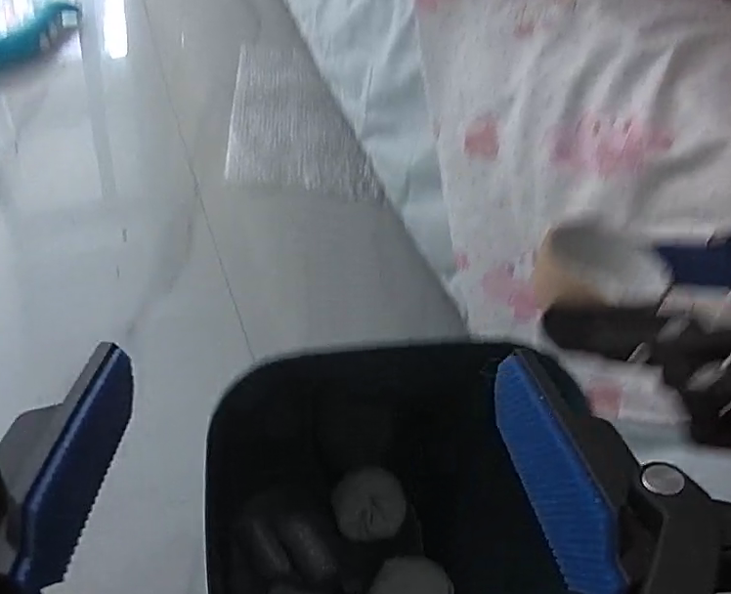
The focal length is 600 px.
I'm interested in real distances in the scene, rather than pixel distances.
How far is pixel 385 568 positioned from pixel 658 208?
0.379 m

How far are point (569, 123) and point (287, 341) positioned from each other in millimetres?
395

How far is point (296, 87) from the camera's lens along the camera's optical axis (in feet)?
2.746

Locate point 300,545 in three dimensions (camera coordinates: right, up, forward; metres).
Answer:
(-0.053, -0.224, 0.505)

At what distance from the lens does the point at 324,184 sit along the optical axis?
754 millimetres

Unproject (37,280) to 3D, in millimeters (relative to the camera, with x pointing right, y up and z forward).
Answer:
(-360, 8, 597)

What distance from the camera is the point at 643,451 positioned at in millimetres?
309

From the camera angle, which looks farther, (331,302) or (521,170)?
(331,302)

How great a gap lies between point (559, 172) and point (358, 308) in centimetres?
36.5

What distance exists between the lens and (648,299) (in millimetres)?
210

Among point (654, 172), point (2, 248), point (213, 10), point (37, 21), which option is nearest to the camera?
point (654, 172)

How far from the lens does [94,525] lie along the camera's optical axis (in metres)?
0.493

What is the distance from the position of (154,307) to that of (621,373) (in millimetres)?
476

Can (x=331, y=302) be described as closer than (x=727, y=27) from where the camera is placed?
No

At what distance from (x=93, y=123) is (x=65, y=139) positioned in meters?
0.045

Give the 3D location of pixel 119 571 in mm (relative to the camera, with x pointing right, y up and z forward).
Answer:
(-213, -259, 477)

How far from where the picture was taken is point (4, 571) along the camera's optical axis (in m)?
0.065

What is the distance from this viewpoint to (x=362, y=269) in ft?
2.301

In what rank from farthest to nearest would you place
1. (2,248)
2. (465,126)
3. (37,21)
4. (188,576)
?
(37,21) → (2,248) → (188,576) → (465,126)

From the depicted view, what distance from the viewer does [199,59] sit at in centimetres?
83.1

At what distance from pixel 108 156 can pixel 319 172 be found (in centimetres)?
27.4

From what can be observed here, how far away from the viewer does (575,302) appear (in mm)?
183

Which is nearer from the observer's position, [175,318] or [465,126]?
[465,126]
